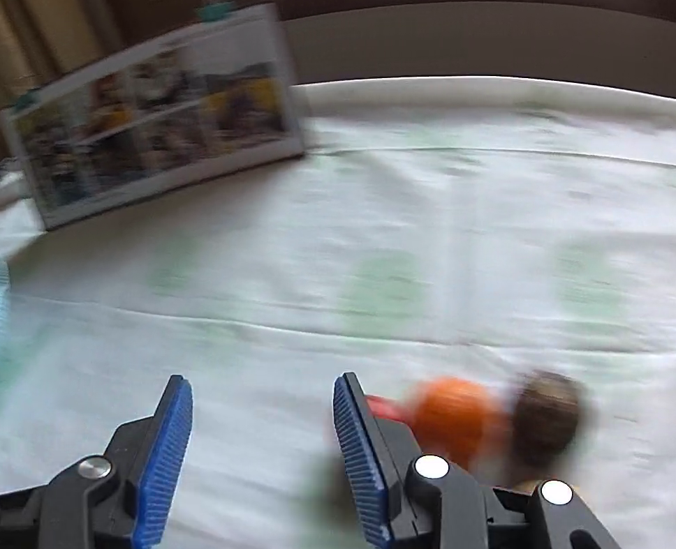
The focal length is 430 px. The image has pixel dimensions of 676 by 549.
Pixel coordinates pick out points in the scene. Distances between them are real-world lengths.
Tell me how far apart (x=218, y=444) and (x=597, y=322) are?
8.04 inches

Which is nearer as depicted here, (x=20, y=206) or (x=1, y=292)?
(x=1, y=292)

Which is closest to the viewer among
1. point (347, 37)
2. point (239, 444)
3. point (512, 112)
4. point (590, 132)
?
point (239, 444)

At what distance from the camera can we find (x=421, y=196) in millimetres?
299

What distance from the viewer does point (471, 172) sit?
0.31m

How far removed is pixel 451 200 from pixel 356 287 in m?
0.10

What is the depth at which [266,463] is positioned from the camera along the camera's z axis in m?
0.18

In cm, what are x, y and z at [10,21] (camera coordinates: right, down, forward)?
(-58.8, -49.1, 52.4)

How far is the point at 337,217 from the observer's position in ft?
0.97

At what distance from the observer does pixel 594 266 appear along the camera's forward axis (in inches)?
8.94

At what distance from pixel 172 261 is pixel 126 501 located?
25.2 cm

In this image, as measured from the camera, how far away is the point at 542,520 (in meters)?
0.07

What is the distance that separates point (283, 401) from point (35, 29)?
0.85 meters

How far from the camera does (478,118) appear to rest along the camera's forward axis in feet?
1.20

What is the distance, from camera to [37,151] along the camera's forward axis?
0.34 m

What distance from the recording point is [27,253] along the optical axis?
1.154 feet

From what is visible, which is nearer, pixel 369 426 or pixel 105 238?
pixel 369 426

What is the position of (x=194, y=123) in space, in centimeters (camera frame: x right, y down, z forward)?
(-12.3, -13.5, 34.8)

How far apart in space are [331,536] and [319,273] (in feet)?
0.50

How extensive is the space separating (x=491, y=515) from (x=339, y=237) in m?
0.22

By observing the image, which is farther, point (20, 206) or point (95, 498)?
point (20, 206)

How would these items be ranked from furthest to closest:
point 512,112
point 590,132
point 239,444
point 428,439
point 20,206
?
point 20,206, point 512,112, point 590,132, point 239,444, point 428,439

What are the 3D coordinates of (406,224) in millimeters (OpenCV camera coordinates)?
(45, -32, 280)
